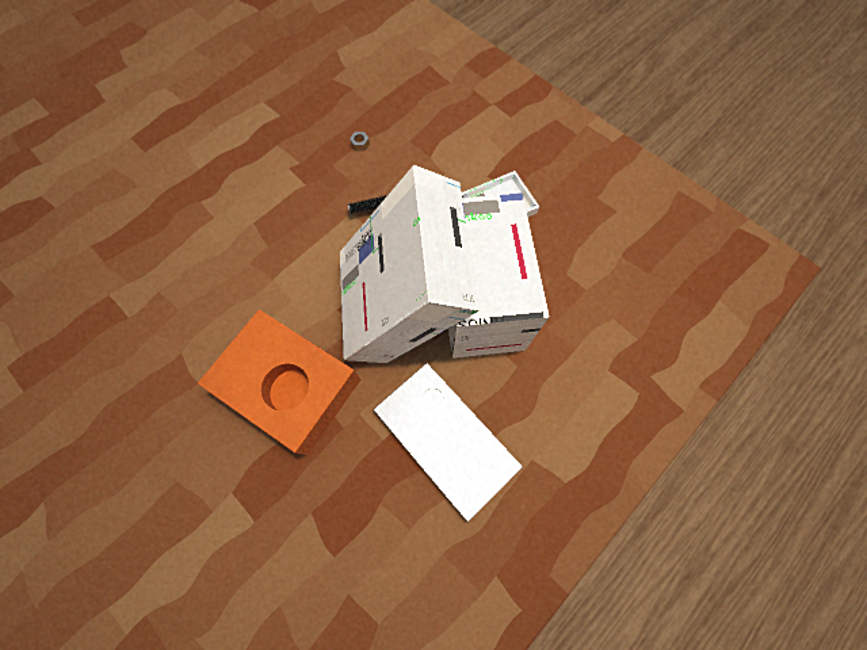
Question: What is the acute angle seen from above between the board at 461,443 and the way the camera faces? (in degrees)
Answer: Roughly 42 deg

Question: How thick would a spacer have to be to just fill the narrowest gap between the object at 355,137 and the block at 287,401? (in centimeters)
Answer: Roughly 19.0 cm

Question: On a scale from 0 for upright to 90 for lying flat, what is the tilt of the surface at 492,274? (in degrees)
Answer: Roughly 90 deg

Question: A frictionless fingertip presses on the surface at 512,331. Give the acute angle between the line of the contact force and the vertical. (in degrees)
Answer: Roughly 90 deg

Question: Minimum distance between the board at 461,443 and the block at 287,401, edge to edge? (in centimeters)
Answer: Roughly 2.3 cm

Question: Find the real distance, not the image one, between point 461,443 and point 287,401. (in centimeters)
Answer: Roughly 13.4 cm

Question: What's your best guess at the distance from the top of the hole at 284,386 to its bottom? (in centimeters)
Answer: Roughly 1.8 cm

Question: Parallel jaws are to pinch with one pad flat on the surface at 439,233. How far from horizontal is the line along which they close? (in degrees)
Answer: Roughly 55 deg

